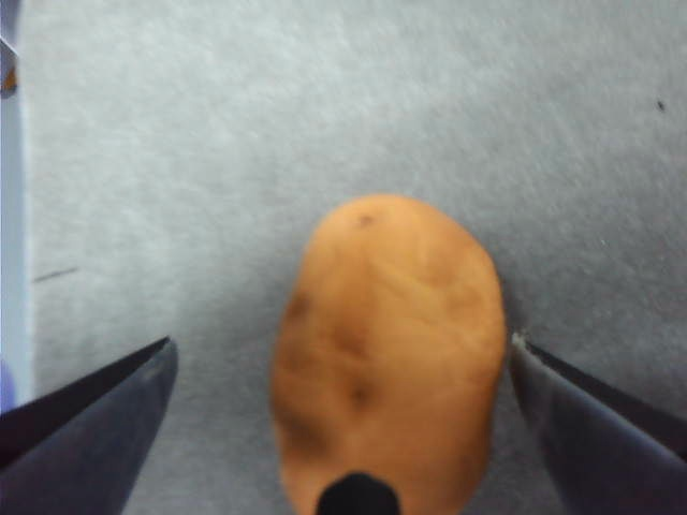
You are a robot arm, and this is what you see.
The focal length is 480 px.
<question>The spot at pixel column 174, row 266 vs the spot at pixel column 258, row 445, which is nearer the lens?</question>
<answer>The spot at pixel column 258, row 445.</answer>
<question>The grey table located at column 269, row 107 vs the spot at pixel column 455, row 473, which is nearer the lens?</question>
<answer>The spot at pixel column 455, row 473.</answer>
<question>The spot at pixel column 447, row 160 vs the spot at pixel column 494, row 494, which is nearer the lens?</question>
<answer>The spot at pixel column 494, row 494.</answer>
